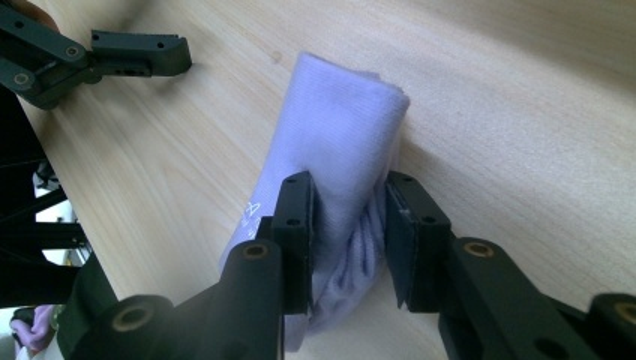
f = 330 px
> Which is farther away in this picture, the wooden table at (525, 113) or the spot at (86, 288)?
the spot at (86, 288)
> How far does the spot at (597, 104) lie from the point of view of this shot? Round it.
9 centimeters
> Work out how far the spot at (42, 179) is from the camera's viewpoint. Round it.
142 centimeters
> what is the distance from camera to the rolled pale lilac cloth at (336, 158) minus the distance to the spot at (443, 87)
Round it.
-2 centimeters
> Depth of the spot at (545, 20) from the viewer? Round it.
10 centimeters
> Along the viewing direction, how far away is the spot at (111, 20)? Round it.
22 centimeters
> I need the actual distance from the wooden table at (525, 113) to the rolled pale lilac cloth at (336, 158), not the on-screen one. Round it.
6 centimeters
